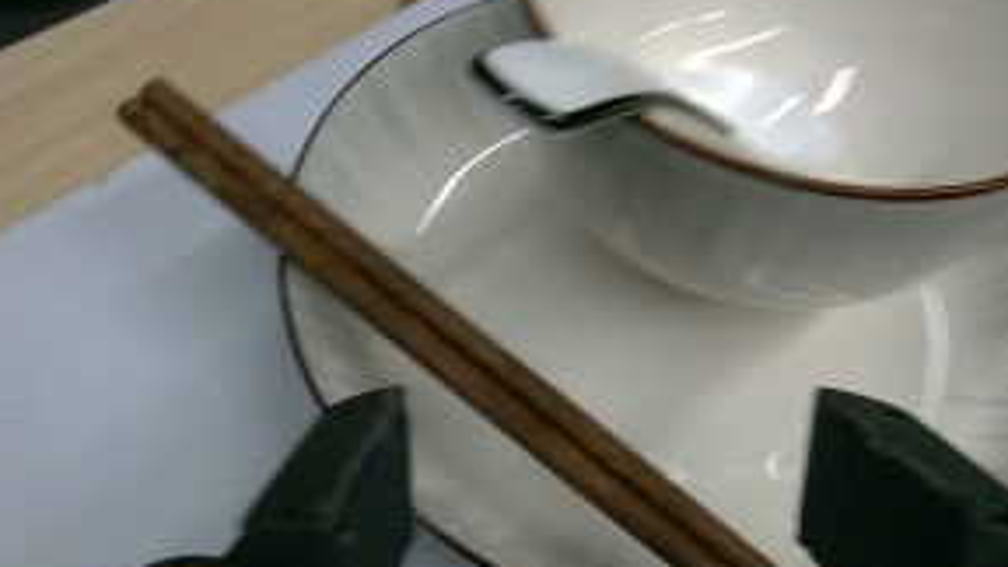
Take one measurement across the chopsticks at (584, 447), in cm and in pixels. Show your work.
Actual size ≈ 1.2 cm
Edge pixels: (560, 479), (601, 427)
Apparent size = √((601 - 560)² + (479 - 427)²) = 66 px
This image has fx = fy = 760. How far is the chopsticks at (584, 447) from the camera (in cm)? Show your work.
Distance = focal length × actual size / apparent size = 760 × 1.2 / 66 = 13.8 cm
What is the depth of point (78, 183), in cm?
22.2
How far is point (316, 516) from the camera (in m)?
0.068
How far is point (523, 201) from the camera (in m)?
0.203
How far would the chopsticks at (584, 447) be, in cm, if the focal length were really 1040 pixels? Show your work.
Distance = focal length × actual size / apparent size = 1040 × 1.2 / 66 = 18.9 cm
